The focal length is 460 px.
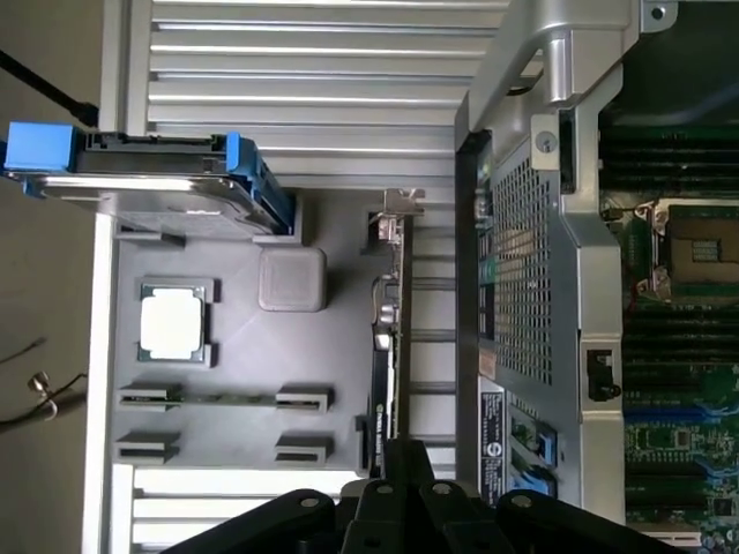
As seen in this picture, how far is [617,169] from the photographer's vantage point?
32.6 cm

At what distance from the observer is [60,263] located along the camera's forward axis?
4.030ft

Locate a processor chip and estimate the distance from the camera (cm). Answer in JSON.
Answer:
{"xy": [174, 324], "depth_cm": 32.0}

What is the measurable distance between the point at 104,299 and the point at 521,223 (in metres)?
0.30

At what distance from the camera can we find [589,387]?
6.76 inches

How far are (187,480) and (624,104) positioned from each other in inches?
16.12

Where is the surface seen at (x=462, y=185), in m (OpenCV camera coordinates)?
(0.068, -0.071, 0.330)

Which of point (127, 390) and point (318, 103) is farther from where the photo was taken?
point (318, 103)

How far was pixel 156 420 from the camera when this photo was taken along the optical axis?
0.33 m

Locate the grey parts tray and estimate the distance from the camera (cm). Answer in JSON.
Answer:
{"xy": [232, 369], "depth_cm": 33.2}

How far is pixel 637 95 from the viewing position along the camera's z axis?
286 millimetres

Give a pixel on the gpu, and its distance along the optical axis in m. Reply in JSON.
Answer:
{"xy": [383, 347], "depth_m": 0.258}

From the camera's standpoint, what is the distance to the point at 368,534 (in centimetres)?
8.5

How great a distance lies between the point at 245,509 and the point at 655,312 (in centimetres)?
33.2

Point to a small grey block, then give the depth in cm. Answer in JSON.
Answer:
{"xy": [291, 281], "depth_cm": 19.9}

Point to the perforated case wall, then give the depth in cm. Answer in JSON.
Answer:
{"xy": [525, 266], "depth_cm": 23.4}

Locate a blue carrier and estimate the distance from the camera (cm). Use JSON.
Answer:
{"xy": [140, 173], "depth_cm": 19.0}

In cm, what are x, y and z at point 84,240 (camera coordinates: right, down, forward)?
(-77.6, -11.4, 123.1)

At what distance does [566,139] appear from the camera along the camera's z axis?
0.19m

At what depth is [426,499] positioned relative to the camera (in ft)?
0.33

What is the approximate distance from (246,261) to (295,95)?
13.5 centimetres

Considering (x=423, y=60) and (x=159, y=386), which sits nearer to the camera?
(x=159, y=386)

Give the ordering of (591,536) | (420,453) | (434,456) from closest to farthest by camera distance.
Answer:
(591,536), (420,453), (434,456)
